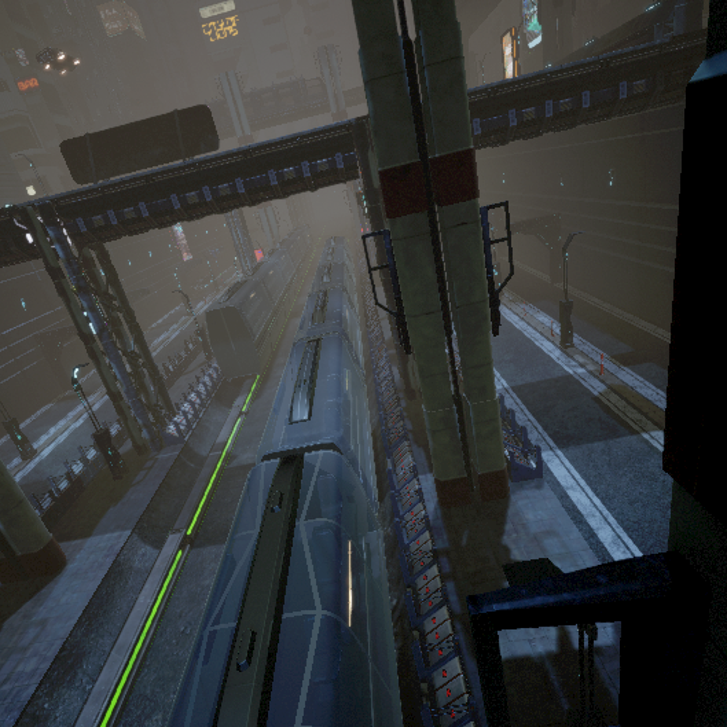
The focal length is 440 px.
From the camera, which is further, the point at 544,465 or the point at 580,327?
the point at 580,327

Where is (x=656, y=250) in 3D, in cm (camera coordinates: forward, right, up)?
(2175, 1407, 542)

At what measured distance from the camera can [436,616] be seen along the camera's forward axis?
10.3 metres

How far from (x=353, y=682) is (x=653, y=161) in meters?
24.2

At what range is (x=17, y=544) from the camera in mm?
14352

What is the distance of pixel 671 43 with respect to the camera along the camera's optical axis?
1693cm

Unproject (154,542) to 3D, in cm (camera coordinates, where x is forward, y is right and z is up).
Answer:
(1672, -812, -693)

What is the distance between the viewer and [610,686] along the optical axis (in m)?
8.87

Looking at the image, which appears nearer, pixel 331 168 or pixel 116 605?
pixel 116 605

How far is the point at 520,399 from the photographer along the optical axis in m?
19.3

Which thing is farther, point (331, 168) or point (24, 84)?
point (24, 84)

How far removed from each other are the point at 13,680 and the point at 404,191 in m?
16.4

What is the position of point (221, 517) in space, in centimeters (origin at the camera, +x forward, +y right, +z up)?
(1779, -583, -632)

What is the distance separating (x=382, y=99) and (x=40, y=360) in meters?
34.1

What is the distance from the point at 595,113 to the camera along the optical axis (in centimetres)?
1710

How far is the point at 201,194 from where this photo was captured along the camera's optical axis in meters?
17.3

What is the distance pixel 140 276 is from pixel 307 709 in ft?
171

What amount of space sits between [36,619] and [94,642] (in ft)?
7.22

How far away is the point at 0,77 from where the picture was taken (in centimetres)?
6128

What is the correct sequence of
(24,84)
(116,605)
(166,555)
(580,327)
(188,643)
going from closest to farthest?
(188,643) < (116,605) < (166,555) < (580,327) < (24,84)

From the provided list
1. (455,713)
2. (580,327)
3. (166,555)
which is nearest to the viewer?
(455,713)

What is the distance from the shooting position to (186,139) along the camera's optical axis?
21.4m

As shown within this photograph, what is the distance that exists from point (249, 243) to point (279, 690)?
157ft
